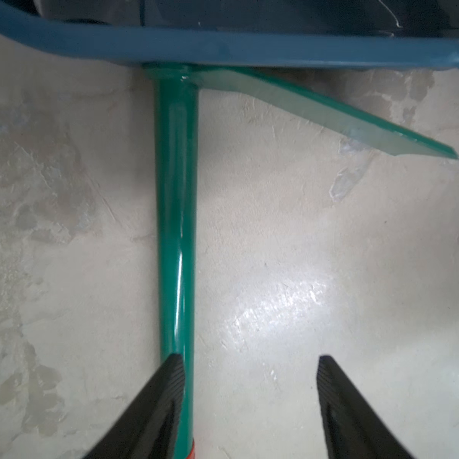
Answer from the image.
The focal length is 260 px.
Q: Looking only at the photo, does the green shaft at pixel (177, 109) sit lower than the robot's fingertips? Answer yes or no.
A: No
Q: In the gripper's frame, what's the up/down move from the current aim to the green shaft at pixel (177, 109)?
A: Up: 7.7 centimeters
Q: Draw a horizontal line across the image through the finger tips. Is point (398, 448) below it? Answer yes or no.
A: Yes
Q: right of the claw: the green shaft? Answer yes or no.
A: No
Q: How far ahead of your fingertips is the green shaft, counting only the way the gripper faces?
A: 7.8 centimeters
